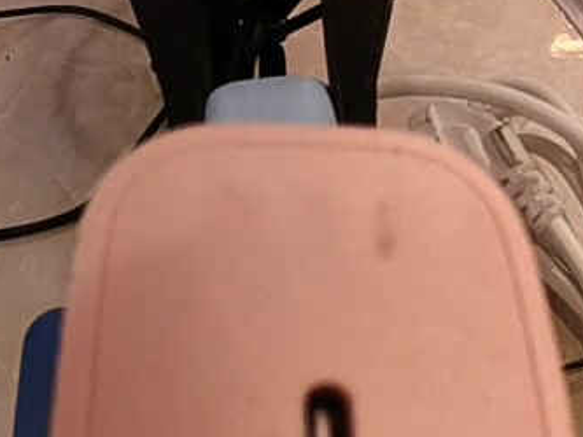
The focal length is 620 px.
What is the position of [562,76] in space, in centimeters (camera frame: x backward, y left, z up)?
(-26.1, -12.5, 6.5)

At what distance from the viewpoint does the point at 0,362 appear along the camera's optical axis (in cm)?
16.8

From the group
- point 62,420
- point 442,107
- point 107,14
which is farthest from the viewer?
point 107,14

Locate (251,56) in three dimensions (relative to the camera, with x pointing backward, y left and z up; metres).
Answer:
(-0.136, 0.009, 0.037)

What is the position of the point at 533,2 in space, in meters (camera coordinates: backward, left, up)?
(-0.301, -0.130, 0.115)

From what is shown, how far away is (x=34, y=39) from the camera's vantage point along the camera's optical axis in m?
0.268

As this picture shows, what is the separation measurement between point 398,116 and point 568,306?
98 mm

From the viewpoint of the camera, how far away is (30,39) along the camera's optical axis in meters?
0.269

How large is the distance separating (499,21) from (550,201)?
0.146m

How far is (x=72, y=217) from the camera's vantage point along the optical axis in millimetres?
202

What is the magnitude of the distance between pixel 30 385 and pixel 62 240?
134mm

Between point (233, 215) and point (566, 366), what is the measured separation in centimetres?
15.0

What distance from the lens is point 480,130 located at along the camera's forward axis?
0.688ft

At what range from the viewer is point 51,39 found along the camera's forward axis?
26.9 centimetres

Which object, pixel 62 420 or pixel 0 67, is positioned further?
pixel 0 67

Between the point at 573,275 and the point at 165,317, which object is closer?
the point at 165,317

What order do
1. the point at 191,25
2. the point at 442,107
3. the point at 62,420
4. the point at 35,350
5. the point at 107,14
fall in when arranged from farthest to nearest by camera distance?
the point at 107,14
the point at 442,107
the point at 191,25
the point at 35,350
the point at 62,420

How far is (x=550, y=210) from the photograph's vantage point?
17.4 cm

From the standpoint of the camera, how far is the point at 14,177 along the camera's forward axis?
21.4cm

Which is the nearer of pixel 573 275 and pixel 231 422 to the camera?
pixel 231 422

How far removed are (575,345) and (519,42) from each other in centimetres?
15.8

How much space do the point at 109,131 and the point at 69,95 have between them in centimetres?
3.2

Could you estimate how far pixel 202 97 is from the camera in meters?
0.124
